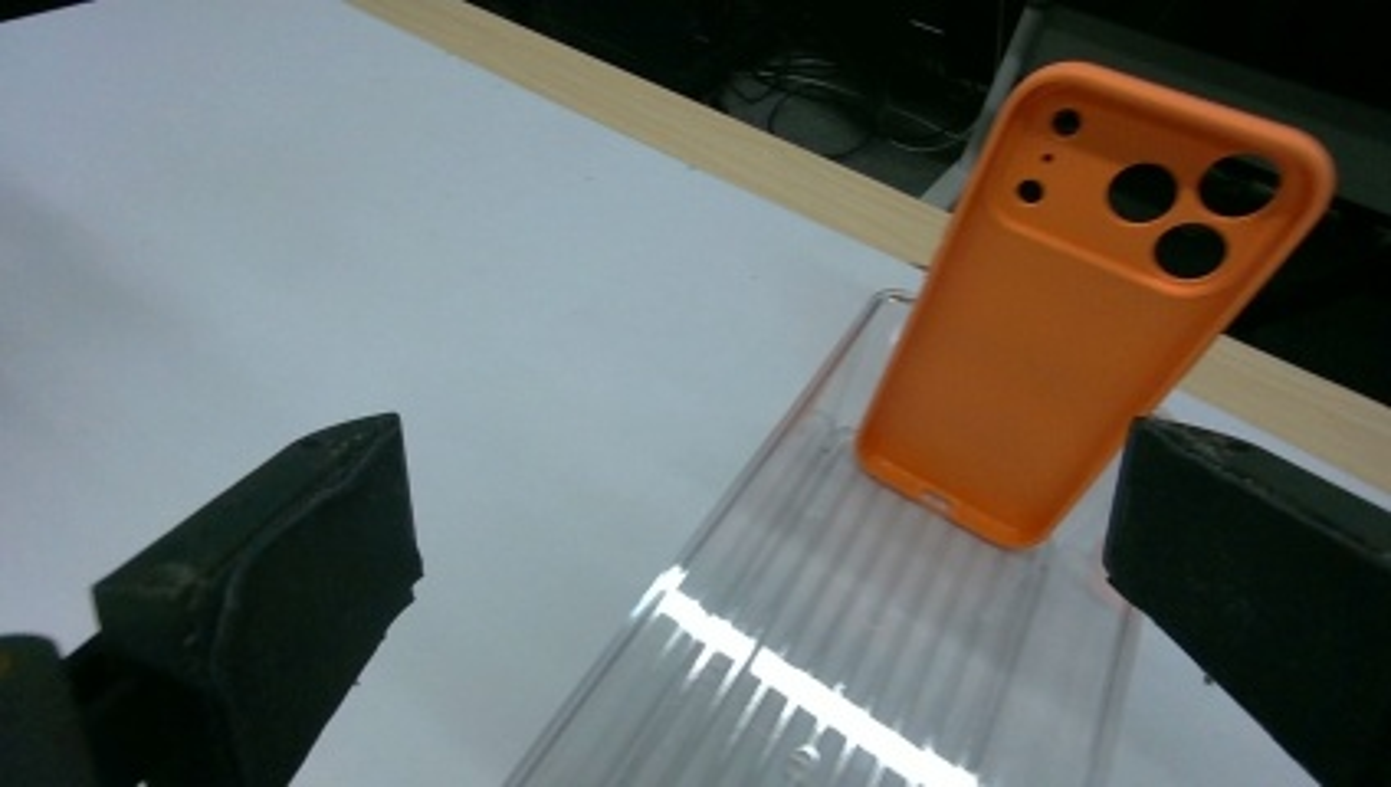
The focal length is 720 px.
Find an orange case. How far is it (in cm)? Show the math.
Pixel: (1074, 306)
Edge pixels: (944, 245), (1195, 359)
Size in pixels = sqrt((1195 - 944)^2 + (359 - 245)^2) = 276 px
True size ≈ 7.4 cm
Depth = focal length * true size / size in pixels = 720 * 7.4 / 276 = 19.3 cm
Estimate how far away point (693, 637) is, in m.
0.232
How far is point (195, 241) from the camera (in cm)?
33.2
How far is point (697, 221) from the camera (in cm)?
37.9
